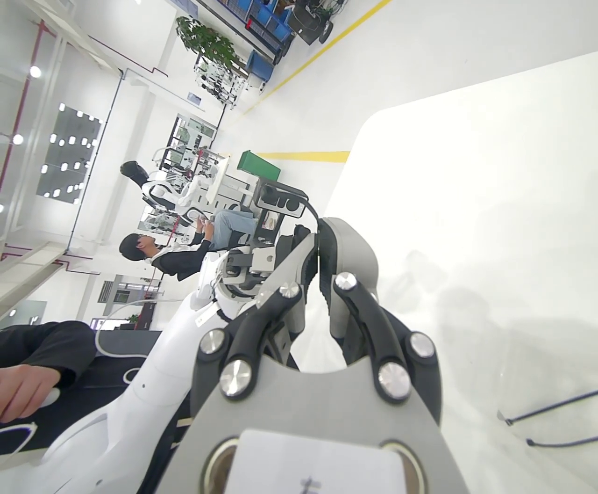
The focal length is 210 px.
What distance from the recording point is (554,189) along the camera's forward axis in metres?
0.221

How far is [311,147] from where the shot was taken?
2.174 metres

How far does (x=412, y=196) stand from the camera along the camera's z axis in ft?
1.160

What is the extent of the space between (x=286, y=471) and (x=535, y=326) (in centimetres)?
27.4

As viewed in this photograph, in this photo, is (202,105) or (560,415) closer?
(560,415)

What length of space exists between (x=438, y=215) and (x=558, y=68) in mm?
213

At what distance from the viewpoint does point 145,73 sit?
5099 mm

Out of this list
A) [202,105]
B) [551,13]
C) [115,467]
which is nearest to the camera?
[115,467]

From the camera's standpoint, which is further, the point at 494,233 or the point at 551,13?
the point at 551,13

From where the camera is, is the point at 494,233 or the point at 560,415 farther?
the point at 494,233

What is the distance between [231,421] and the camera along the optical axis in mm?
50

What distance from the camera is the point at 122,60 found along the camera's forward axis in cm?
483.3

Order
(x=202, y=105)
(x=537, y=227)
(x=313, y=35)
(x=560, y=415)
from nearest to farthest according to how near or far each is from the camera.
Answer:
(x=560, y=415), (x=537, y=227), (x=313, y=35), (x=202, y=105)

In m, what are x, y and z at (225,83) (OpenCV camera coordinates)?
(-2.237, -3.629, 5.108)

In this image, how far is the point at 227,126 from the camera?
581.4cm

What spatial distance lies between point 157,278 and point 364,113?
6134mm

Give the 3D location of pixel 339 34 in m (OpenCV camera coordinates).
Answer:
(0.262, -2.291, 2.436)

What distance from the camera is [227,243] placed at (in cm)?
211.4

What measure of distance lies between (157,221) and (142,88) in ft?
11.706

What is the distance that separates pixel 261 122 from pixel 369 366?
466.0 centimetres

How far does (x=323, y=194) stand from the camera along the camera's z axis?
5.807 feet

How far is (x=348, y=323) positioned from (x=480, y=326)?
0.236 metres

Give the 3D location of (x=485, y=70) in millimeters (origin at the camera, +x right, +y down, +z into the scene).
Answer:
(814, -774, 1008)
